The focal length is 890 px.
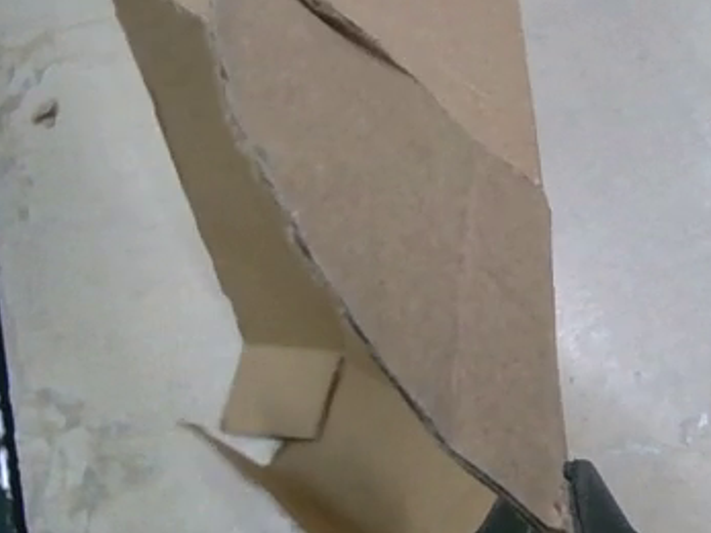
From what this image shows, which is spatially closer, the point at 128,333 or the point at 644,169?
the point at 644,169

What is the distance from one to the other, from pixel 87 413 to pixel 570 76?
0.255 m

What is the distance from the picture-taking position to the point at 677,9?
0.391 meters

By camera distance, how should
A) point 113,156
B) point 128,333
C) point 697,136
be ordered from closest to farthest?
1. point 697,136
2. point 128,333
3. point 113,156

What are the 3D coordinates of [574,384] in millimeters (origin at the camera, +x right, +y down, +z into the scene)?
(83, 45, 330)

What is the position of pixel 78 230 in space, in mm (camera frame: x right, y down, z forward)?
(-125, -16, 460)

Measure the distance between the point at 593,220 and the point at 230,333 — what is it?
161mm

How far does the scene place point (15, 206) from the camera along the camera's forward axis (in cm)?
48.4

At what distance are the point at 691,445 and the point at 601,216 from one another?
0.104 metres

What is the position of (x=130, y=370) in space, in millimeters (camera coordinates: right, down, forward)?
(-93, 45, 412)

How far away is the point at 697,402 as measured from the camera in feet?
1.009

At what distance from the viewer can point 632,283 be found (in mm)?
339

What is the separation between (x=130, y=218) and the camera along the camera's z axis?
1.485 feet

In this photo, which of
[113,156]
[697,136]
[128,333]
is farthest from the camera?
[113,156]

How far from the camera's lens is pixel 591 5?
411 millimetres

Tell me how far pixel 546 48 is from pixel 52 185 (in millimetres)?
250

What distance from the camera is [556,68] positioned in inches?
15.80

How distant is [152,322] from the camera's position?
41.9 centimetres

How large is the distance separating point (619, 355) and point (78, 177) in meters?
0.285

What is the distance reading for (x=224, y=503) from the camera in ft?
1.197

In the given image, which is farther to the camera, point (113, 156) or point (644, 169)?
point (113, 156)

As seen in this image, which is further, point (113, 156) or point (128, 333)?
point (113, 156)

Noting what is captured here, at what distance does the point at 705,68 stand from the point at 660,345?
0.133 meters
